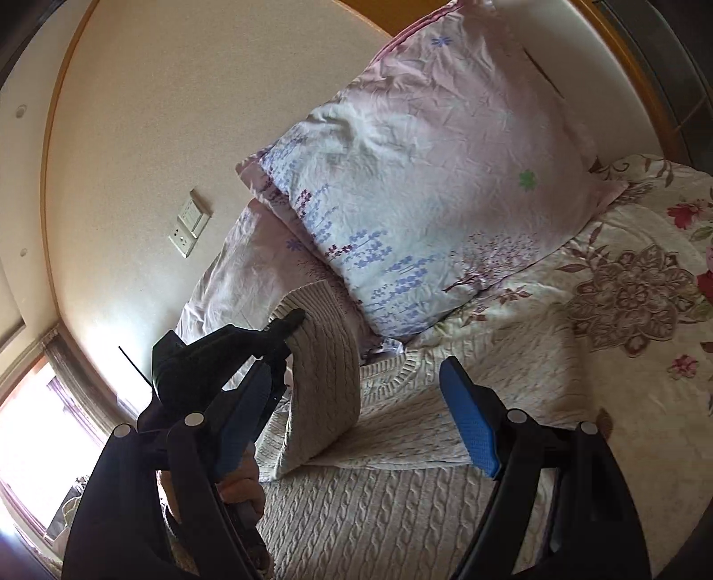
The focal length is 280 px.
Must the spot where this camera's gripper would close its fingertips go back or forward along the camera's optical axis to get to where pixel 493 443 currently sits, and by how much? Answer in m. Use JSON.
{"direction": "back", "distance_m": 0.065}

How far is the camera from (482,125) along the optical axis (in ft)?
0.77

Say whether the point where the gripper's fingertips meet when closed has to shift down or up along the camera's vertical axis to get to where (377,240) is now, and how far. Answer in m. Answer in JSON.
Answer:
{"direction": "up", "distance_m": 0.098}

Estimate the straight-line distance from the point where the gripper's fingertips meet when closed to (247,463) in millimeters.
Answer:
124

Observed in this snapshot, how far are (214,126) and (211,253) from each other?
30.6 cm

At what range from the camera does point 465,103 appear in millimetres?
233

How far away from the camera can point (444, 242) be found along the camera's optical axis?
31.0 cm

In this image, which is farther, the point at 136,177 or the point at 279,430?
the point at 136,177

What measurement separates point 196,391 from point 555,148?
428mm

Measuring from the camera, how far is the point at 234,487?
128 millimetres

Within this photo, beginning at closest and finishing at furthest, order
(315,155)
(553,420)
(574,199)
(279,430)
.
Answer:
(553,420)
(574,199)
(315,155)
(279,430)

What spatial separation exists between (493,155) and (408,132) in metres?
0.10

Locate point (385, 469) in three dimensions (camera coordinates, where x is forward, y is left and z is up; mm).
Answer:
(233, -30, -181)

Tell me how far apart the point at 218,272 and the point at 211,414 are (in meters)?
0.46

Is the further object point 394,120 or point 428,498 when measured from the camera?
point 394,120

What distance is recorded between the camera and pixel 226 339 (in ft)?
0.65

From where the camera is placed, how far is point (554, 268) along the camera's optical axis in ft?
0.89

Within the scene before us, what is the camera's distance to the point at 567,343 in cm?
17.2

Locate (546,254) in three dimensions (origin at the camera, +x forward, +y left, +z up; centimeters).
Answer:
(29.2, -24.5, 4.5)

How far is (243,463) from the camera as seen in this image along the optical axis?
0.511 ft

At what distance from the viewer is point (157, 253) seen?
660 millimetres

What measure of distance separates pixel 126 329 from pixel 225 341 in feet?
4.15

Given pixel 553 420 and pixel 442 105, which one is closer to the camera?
pixel 553 420

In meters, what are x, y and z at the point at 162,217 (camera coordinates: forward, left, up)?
(0.592, 0.523, 0.194)

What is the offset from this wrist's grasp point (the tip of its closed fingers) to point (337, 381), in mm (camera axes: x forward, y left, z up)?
(144, 21, -58)

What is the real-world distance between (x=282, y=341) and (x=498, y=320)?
0.24 m

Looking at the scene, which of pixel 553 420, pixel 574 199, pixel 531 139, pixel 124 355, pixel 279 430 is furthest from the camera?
pixel 124 355
